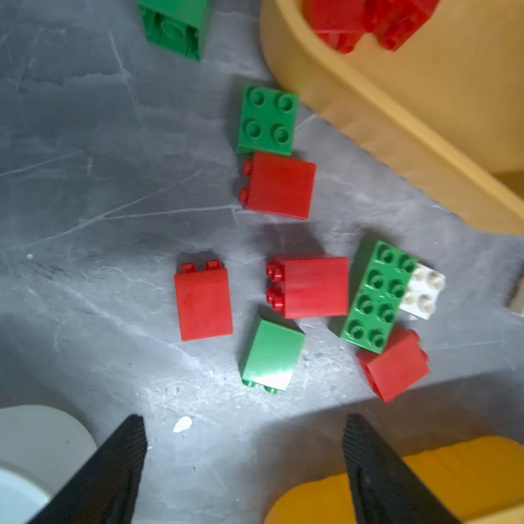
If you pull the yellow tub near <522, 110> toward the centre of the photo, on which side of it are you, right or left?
left
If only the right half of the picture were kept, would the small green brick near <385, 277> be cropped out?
no
